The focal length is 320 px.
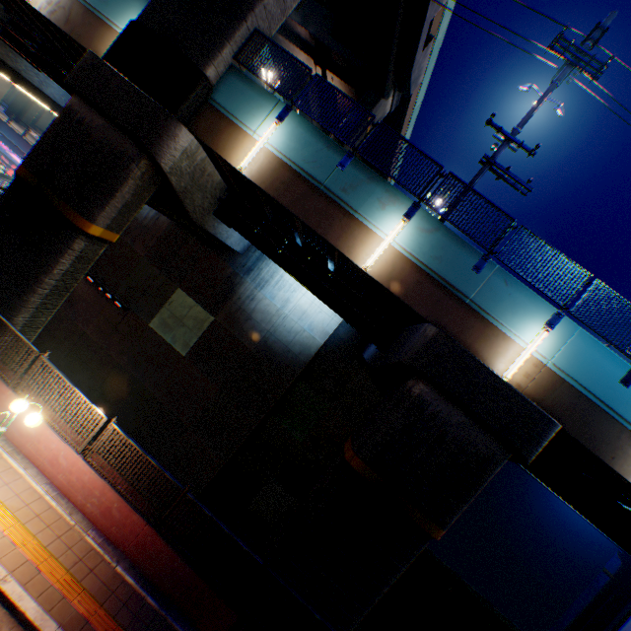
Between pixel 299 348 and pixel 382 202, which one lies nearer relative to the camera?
pixel 382 202

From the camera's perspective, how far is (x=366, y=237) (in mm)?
9633

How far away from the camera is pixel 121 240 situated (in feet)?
65.3

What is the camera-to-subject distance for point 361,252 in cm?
963

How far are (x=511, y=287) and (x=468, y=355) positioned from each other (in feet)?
8.38

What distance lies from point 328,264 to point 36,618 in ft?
38.0

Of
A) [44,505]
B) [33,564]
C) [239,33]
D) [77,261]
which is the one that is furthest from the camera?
[77,261]

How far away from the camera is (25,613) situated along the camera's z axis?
5699 mm

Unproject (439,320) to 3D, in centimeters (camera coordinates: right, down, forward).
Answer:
(366, 16, 934)

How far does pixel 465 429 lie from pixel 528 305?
13.2 ft

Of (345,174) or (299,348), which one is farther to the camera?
(299,348)

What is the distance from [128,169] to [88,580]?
10639 mm

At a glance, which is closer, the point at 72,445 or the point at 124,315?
the point at 72,445

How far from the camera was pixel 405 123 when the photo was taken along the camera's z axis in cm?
3023

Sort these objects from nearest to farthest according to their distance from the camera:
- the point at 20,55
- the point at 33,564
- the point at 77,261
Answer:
1. the point at 33,564
2. the point at 77,261
3. the point at 20,55

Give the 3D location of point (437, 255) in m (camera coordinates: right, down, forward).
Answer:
(3.62, -1.77, 9.38)

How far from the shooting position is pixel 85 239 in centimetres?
1013

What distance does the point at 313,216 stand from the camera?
32.2ft

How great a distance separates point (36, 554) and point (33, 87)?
2436 cm

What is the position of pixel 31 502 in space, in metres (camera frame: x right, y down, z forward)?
(-6.50, 4.27, 7.21)

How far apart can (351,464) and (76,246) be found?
424 inches

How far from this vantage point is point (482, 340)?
9.21 m

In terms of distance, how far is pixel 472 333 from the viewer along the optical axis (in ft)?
30.3
